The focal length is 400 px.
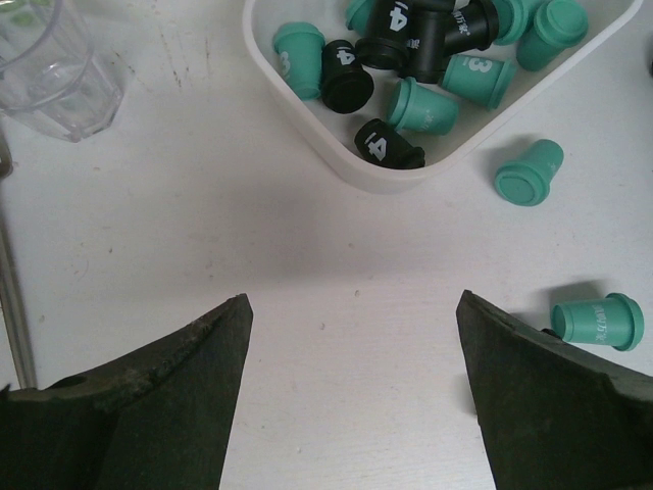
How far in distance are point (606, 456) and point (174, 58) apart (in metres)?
0.328

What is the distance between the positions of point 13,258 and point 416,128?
283 millimetres

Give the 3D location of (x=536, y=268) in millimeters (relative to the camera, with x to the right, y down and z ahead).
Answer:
(145, 16, 276)

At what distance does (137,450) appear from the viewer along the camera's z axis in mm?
70

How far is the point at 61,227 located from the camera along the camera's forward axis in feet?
0.874

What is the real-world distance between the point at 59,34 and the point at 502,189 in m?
0.279

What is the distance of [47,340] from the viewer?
25.2 cm

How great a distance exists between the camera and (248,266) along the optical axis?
26.7 centimetres

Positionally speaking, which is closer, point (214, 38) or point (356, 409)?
point (356, 409)

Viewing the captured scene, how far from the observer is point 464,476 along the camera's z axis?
9.77 inches

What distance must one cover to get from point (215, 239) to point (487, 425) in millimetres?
205

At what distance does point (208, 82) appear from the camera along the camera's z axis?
292mm

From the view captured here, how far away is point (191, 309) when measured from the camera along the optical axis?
260 mm

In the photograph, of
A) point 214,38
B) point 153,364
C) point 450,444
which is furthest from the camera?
point 214,38

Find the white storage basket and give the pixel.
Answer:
(337, 164)

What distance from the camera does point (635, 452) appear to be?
63 millimetres

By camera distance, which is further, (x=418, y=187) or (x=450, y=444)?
(x=418, y=187)

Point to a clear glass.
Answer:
(52, 67)

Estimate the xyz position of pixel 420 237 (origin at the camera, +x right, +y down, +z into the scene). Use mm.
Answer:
(65, -6, 277)
